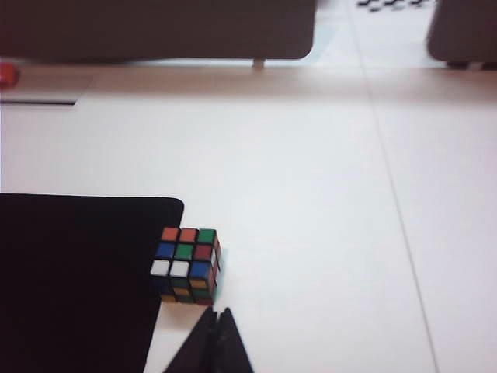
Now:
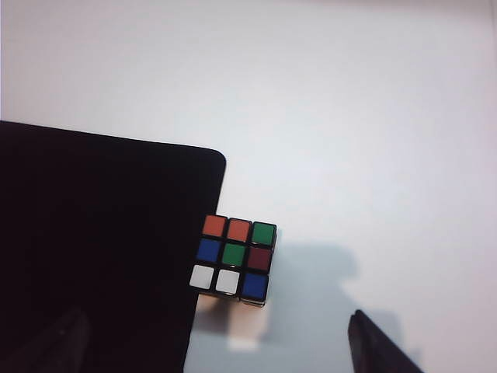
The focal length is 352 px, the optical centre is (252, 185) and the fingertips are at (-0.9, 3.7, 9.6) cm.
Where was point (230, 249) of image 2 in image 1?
[181, 247]
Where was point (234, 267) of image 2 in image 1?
[184, 259]
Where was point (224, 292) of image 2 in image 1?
[177, 276]
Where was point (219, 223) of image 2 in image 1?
[174, 231]
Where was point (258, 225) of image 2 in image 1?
[203, 231]
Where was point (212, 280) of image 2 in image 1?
[167, 269]
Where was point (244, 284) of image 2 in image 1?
[191, 269]
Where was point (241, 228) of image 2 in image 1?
[190, 233]
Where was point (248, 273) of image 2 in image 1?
[194, 261]
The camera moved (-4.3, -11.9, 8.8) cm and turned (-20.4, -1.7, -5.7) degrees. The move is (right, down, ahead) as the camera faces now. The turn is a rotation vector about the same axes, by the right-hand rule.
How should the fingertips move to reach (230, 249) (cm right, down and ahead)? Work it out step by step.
In image 1: (181, 247)
Lens distortion: small
With the camera's turn undone = (181, 247) rotated by (20.4, 1.7, 5.7) degrees = (192, 114)
Shift in y = 114 - 249 = -135 px
Pixels from centre = 114 - 185 = -71 px
Depth = (focal length * move down - pixels from centre * move ahead) / shift = (352 * (-11.9) - (-71) * 8.8) / (-135) = (-4188.8 - (-624.8)) / (-135) = -3564 / (-135) = 26.4 cm
Right of the camera = (x - centre x) * depth / focal length = (230 - 252) * 26.4 / 352 = -1.6 cm
Down from the camera = (y - centre y) * depth / focal length = (249 - 185) * 26.4 / 352 = 4.8 cm
Offset = (right, down, depth) - fingertips = (-1.6, 4.8, 26.4) - (-0.9, 3.7, 9.6) = (-0.7, 1.1, 16.8) cm
Between the fingers? no
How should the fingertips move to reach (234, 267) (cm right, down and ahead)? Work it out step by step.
In image 1: (184, 259)
Lens distortion: small
With the camera's turn undone = (184, 259) rotated by (20.4, 1.7, 5.7) degrees = (195, 126)
Shift in y = 126 - 267 = -141 px
Pixels from centre = 126 - 185 = -59 px
Depth = (focal length * move down - pixels from centre * move ahead) / shift = (352 * (-11.9) - (-59) * 8.8) / (-141) = (-4188.8 - (-519.2)) / (-141) = -3669.6 / (-141) = 26.0 cm
Right of the camera = (x - centre x) * depth / focal length = (234 - 252) * 26.0 / 352 = -1.3 cm
Down from the camera = (y - centre y) * depth / focal length = (267 - 185) * 26.0 / 352 = 6.1 cm
Offset = (right, down, depth) - fingertips = (-1.3, 6.1, 26.0) - (-0.9, 3.7, 9.6) = (-0.4, 2.4, 16.4) cm
Between the fingers? no
